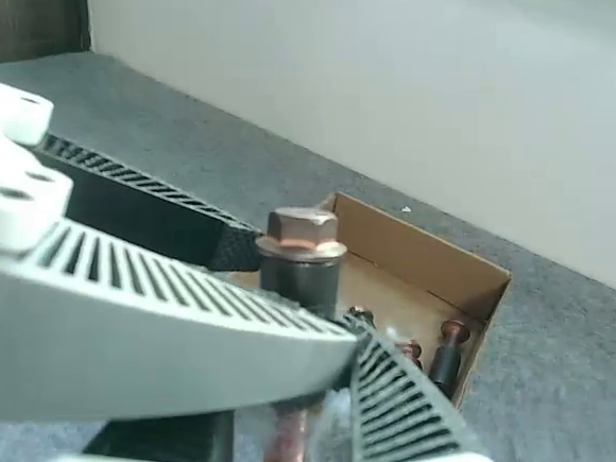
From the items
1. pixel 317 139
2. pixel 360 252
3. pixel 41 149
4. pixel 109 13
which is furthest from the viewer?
pixel 109 13

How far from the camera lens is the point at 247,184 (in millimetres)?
508

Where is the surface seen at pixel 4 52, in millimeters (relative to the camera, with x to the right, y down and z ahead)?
(-424, -250, 681)

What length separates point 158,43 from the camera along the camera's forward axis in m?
0.665

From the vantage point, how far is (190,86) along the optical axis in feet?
2.172

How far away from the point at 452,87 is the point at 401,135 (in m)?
0.073

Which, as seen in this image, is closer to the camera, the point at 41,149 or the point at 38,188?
the point at 38,188

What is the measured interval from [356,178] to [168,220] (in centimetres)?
44.8

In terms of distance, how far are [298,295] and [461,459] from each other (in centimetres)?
4.6

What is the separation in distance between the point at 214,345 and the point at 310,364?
0.027 meters

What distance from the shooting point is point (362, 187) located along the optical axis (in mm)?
540

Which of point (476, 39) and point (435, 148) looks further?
point (435, 148)

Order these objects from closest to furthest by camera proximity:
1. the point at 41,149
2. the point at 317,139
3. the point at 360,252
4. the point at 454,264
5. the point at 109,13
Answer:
the point at 41,149, the point at 454,264, the point at 360,252, the point at 317,139, the point at 109,13

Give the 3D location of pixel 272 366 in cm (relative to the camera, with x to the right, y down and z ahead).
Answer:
(-0.6, 2.4, 8.6)

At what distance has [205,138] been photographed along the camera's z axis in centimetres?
58.1

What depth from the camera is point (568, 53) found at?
0.395m

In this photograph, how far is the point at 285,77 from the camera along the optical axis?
0.567m

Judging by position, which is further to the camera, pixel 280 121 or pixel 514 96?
pixel 280 121

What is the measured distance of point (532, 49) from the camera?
0.408 metres

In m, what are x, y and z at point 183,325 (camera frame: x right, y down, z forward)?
(-0.018, 0.014, 0.071)

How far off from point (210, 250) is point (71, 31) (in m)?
0.750

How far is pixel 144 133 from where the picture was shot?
0.567m

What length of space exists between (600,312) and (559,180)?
12.3 cm
